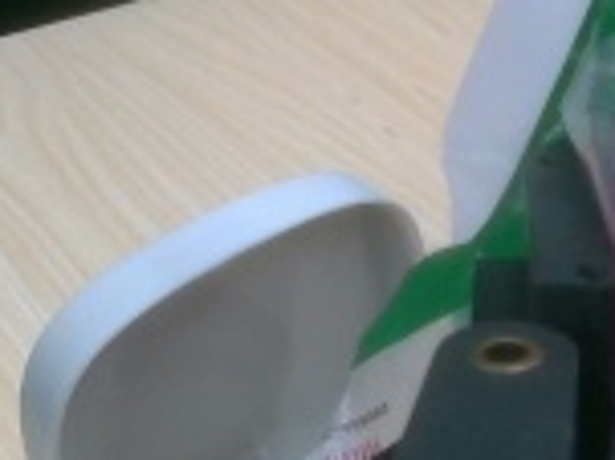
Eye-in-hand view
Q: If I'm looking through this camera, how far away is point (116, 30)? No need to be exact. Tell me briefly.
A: Depth: 52 cm.
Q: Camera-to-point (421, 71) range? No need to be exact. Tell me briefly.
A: About 50 cm.
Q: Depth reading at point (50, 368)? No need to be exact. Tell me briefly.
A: Close to 14 cm.
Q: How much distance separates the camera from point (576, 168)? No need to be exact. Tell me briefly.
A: Somewhere near 10 cm.
